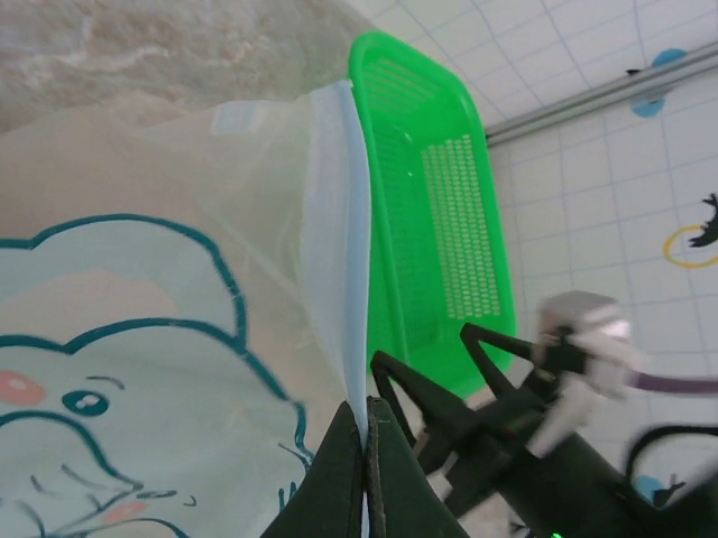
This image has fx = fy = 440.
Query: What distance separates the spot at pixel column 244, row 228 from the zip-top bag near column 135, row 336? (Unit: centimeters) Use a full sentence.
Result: Taking depth into account, the spot at pixel column 244, row 228 and the zip-top bag near column 135, row 336 are 13.1 centimetres apart.
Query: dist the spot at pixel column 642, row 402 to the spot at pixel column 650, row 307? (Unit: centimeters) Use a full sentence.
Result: The vector from the spot at pixel column 642, row 402 to the spot at pixel column 650, row 307 has a length of 14.8 centimetres.
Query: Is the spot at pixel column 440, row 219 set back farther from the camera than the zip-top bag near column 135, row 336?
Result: Yes
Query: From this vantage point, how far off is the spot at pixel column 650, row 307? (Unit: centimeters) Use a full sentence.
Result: Measured from the camera, the spot at pixel column 650, row 307 is 68.6 centimetres away.
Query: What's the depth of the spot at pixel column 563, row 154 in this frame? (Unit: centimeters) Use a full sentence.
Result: The depth of the spot at pixel column 563, row 154 is 81.9 centimetres.
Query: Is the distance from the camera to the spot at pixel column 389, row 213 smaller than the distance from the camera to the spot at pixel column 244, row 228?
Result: No
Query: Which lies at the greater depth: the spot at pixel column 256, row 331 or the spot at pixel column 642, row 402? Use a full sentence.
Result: Of the spot at pixel column 256, row 331 and the spot at pixel column 642, row 402, the one with the larger depth is the spot at pixel column 642, row 402.
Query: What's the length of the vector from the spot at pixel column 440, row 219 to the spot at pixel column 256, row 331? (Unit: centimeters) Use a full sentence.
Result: As the crow flies, the spot at pixel column 440, row 219 to the spot at pixel column 256, row 331 is 33.0 centimetres.
